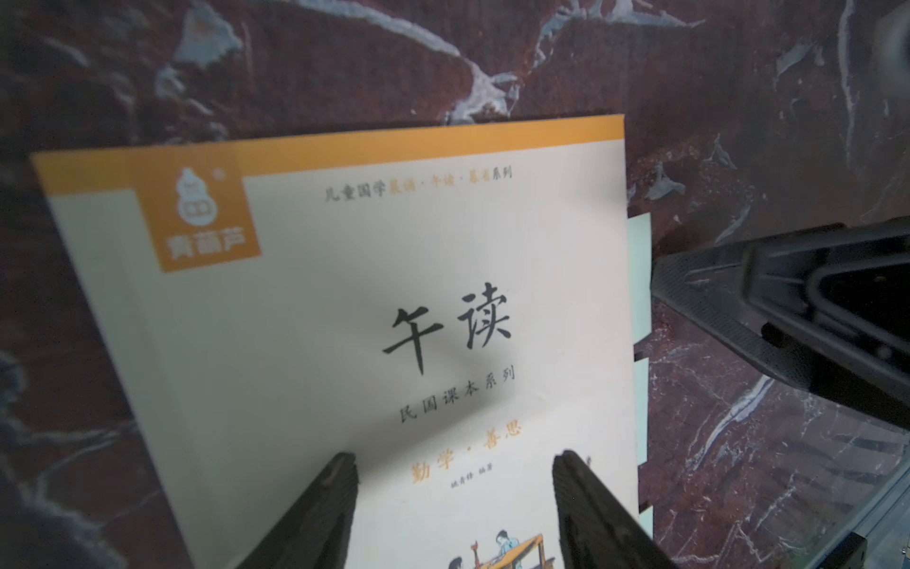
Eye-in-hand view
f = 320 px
Q: Scanning sideways across the image, starting from which edge, right or left, would the pale green sticky note at (640,224) turn up sooner?
A: right
Q: A laser rangefinder at the camera fires one pulse that strikes both the pale green sticky note at (640,224) and the book at (365,293). Does the reflection off the pale green sticky note at (640,224) come back later?
A: yes
Q: Supposing the image were spun a quarter turn four times, would the pale green sticky note at (640,224) lie to the right or left of the book at (365,293)?
A: right
